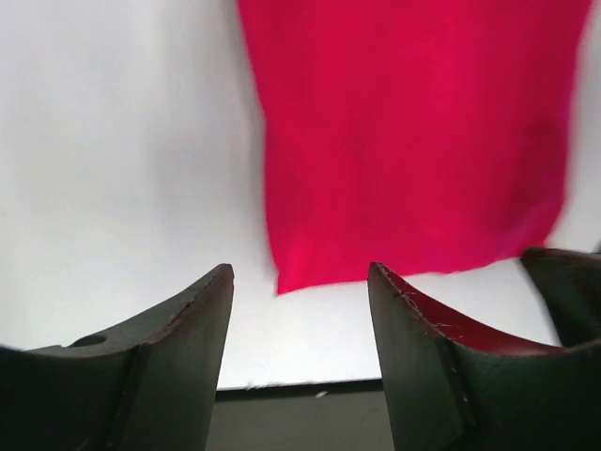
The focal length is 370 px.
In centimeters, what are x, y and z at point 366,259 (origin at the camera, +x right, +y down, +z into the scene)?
(3.8, 1.9, 22.2)

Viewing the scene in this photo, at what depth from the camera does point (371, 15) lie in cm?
18.0

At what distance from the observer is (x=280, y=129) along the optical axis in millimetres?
196

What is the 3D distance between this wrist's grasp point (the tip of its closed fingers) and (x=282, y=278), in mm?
75

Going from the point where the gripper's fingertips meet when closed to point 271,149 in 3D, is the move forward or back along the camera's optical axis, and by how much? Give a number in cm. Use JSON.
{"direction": "forward", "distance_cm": 5.0}

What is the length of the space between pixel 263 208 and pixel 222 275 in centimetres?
8.9

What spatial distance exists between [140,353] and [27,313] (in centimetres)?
20.1

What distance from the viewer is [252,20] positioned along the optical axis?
6.94 inches

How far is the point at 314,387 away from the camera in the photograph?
257 mm

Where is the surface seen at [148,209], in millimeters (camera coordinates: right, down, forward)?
(-88, -11, 207)

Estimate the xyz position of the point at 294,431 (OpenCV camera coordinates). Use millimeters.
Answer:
(-7, 146, 262)

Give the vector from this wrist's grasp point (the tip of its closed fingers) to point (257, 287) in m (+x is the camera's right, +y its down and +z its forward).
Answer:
(-0.027, 0.019, 0.080)

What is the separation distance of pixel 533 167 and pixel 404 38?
109mm

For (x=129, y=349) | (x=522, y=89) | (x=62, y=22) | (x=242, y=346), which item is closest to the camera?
(x=129, y=349)

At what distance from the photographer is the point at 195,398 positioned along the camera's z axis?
0.100 meters

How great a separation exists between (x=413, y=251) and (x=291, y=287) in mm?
78

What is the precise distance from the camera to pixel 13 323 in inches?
8.49

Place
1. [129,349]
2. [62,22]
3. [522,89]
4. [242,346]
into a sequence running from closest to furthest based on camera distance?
1. [129,349]
2. [62,22]
3. [522,89]
4. [242,346]

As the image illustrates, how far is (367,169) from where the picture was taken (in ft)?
0.671

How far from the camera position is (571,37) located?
0.640ft

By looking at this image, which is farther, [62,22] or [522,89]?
[522,89]

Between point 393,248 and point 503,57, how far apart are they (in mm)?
119

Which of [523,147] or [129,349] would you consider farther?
[523,147]

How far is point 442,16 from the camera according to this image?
0.601 feet

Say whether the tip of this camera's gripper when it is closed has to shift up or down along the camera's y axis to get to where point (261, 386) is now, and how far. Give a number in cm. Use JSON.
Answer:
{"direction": "down", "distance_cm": 9.1}

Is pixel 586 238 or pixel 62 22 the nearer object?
pixel 62 22

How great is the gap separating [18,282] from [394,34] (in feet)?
0.814
